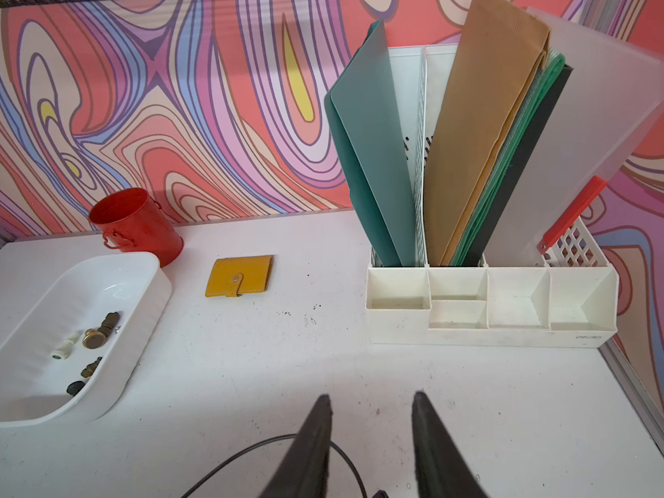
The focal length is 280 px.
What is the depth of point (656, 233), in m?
0.37
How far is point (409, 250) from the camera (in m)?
0.46
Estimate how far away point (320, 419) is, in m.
0.08
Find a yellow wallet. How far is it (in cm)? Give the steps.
Position in the image: (239, 275)
Edge pixels: (209, 278), (269, 274)
Size in pixels = √((269 − 209)² + (278 − 274)²) = 60 px
True size ≈ 10.8 cm
Depth = focal length × true size / size in pixels = 280 × 10.8 / 60 = 50.4 cm
